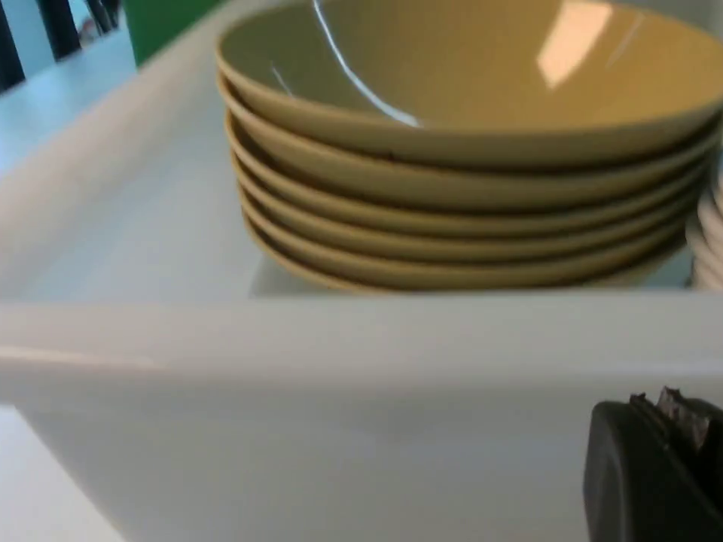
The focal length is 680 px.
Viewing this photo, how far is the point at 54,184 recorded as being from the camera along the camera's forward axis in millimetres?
247

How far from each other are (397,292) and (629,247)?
87 millimetres

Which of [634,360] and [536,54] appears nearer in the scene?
[634,360]

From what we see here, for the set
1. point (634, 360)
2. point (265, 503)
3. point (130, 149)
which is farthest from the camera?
point (130, 149)

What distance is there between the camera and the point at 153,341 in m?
0.156

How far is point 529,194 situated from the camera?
22.5 cm

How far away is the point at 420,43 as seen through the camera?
372 mm

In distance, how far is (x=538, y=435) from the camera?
0.455ft

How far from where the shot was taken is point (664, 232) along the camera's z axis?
0.249 metres

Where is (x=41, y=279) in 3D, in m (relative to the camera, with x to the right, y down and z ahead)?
(-0.104, 0.003, 0.228)

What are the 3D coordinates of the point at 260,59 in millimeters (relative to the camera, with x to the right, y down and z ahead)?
(-47, -98, 318)

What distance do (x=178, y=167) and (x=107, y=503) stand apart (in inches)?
6.31

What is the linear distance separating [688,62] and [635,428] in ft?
0.865

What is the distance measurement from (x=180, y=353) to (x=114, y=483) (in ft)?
0.253

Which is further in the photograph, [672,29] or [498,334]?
[672,29]

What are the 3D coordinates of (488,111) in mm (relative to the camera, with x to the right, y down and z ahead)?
(69, -87, 370)

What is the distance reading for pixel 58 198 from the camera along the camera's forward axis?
24.5 cm

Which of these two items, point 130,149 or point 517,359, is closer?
point 517,359

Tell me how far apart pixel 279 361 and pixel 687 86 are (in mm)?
246

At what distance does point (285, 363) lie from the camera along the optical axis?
0.146 metres

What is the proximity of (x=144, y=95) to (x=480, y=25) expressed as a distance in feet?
0.613

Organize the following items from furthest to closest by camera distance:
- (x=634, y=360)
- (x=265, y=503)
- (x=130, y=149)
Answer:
(x=130, y=149)
(x=265, y=503)
(x=634, y=360)

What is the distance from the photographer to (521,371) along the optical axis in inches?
5.35
